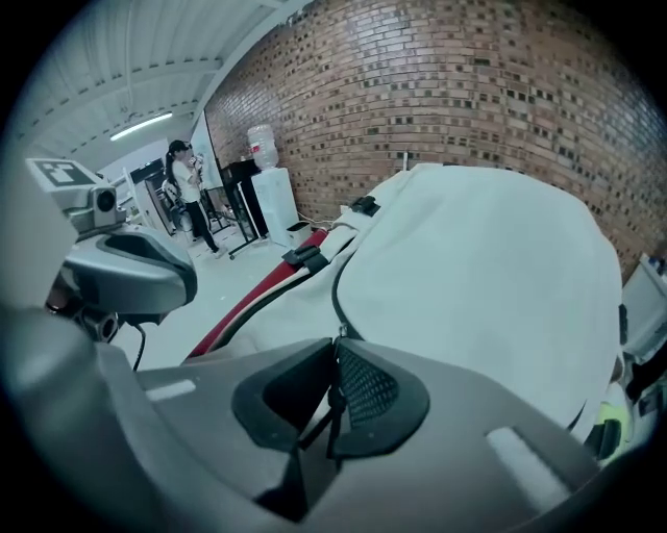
What's the length of the vector from the spot at pixel (444, 133) to the spot at pixel (454, 204) (m)?
=> 1.041
What's the extra depth of the spot at pixel (320, 159) beyond the spot at pixel (444, 133) (m)?
=> 0.606
hey which is further back, the spot at pixel (256, 213) or the spot at pixel (360, 251)
=> spot at pixel (256, 213)
Distance from camera: which is greater, the spot at pixel (454, 204) or the spot at pixel (474, 226)?
=> spot at pixel (454, 204)
